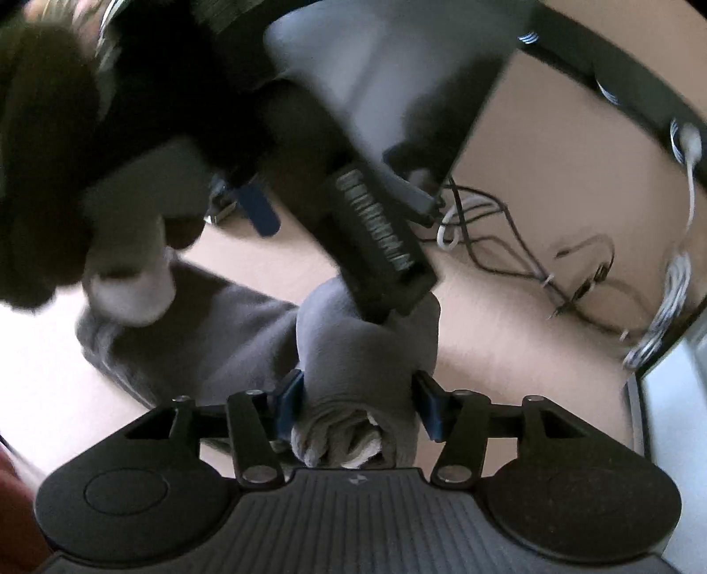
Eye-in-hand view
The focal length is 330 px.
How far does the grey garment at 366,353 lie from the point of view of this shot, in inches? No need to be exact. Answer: 5 in
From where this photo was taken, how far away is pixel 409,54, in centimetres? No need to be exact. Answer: 24 cm
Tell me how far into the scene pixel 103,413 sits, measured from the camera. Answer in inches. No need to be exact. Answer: 7 in
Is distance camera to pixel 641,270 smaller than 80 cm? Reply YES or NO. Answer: YES
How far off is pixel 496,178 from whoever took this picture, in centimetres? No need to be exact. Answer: 43 cm
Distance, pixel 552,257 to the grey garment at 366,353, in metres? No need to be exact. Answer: 0.43 m
